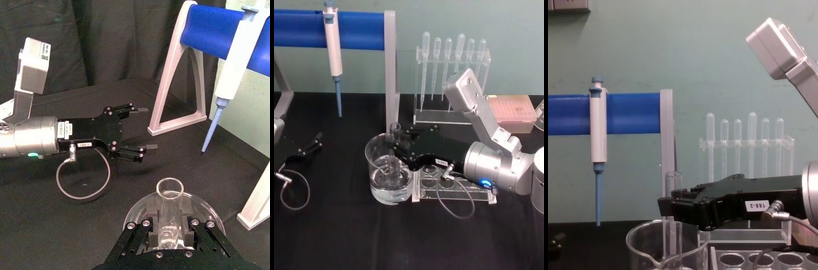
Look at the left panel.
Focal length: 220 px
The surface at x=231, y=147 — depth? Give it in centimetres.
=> Approx. 48.1 cm
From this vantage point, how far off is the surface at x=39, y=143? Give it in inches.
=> Approx. 12.6 in
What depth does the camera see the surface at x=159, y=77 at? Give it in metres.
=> Approx. 0.854 m
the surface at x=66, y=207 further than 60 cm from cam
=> No
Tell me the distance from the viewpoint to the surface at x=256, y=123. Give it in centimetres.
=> Approx. 78.0 cm
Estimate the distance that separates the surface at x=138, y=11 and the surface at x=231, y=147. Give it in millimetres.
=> Approx. 508 mm
